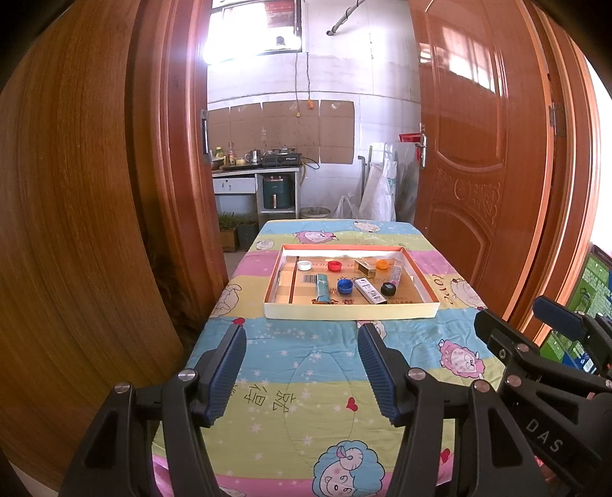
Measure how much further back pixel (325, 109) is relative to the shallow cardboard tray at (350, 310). 1518 millimeters more distance.
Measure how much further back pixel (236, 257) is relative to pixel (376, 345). 1911 millimeters more distance.
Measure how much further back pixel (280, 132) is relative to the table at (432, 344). 1695 millimeters more distance.
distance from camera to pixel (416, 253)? Somewhere near 594 millimeters.
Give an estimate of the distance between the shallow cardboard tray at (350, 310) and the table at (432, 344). 146 millimeters or so.
